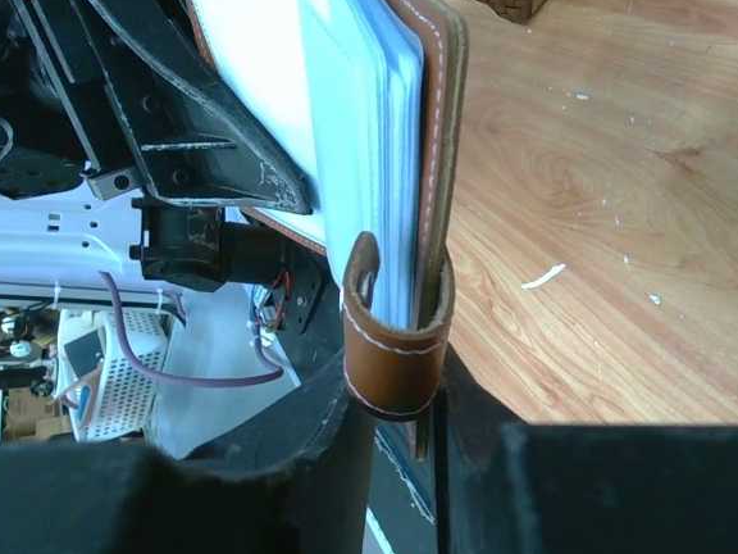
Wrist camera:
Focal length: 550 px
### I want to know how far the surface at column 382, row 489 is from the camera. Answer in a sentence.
From the viewpoint of this photo, the surface at column 382, row 489 is 42.3 centimeters away.

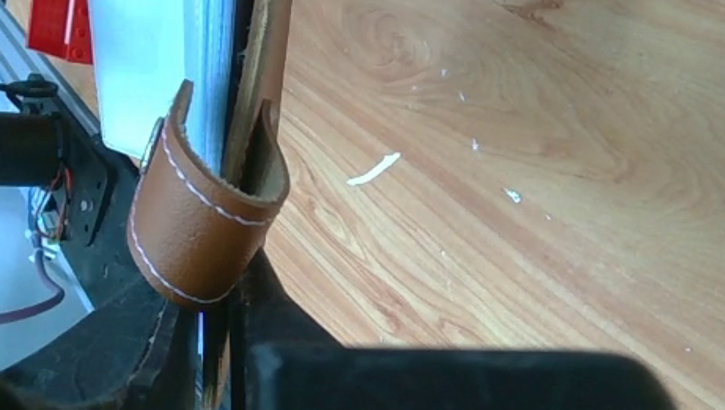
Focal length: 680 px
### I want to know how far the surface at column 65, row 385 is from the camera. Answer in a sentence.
From the viewpoint of this photo, the surface at column 65, row 385 is 6.7 centimeters away.

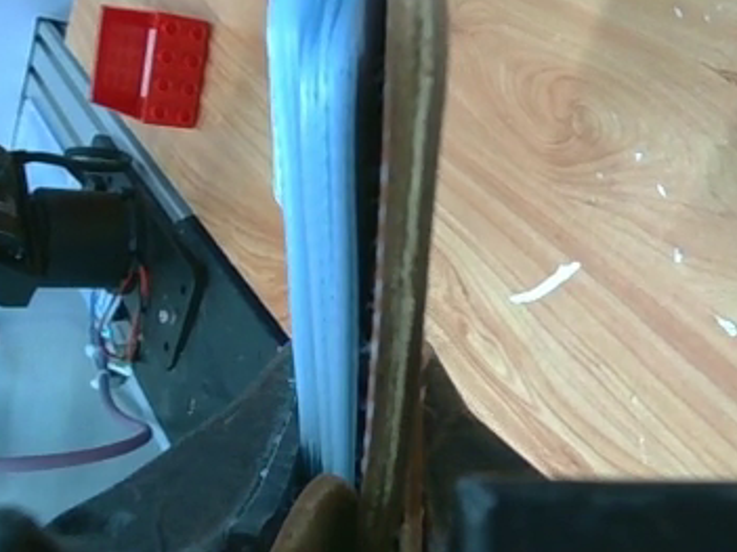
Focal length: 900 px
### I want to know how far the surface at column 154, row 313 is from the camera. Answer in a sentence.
From the viewpoint of this photo, the surface at column 154, row 313 is 56.4 centimeters away.

